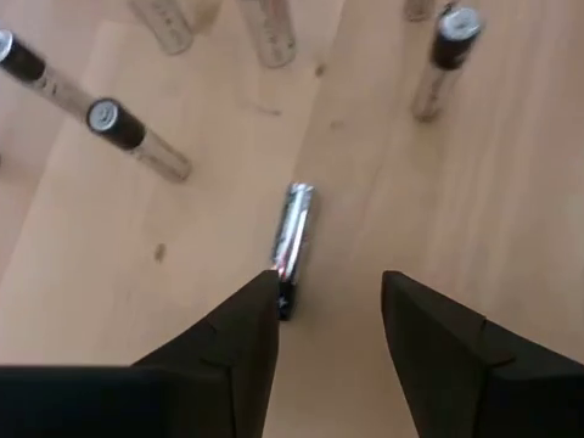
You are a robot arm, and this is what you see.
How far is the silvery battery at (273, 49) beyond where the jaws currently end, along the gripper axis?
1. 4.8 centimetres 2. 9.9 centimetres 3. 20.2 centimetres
1
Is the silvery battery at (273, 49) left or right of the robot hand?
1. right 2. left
2
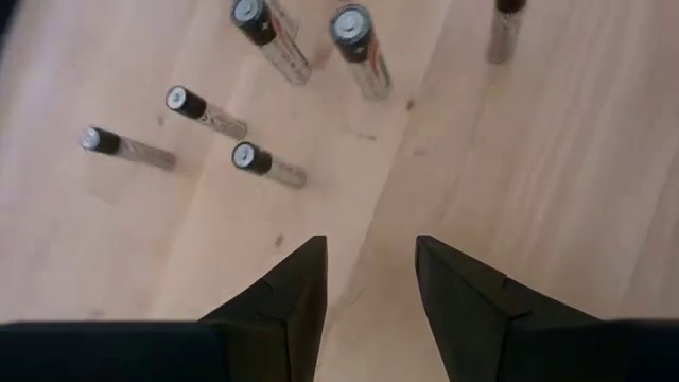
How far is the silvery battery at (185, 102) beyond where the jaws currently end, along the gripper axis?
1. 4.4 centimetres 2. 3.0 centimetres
1
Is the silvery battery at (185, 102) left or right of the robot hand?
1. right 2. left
2
